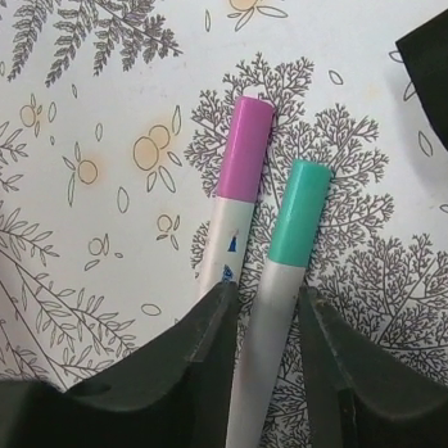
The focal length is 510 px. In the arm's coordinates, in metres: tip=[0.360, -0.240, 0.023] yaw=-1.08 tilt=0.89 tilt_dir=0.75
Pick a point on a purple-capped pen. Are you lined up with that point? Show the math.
Purple-capped pen: pixel (245, 145)
Where the gripper would land if lowered straight down: (268, 293)
Offset right in the image ≈ -0.006 m
Offset up in the image ≈ 0.044 m
Image right, in the arm's axes = (cos(yaw), sin(yaw)) = (cos(-1.08), sin(-1.08)) = (0.471, -0.882)
Image up, in the arm's axes = (-sin(yaw), cos(yaw)) = (0.882, 0.471)
Move = offset right · image right + offset up · image up = -0.006 · (0.471, -0.882) + 0.044 · (0.882, 0.471) = (0.036, 0.026) m
Goal = tip + move = (0.360, -0.240) + (0.036, 0.026) = (0.396, -0.214) m
Length of the move = √(0.036² + 0.026²) = 0.044 m
Lined up (within 0.02 m)? 0.044 ≥ 0.02, so no
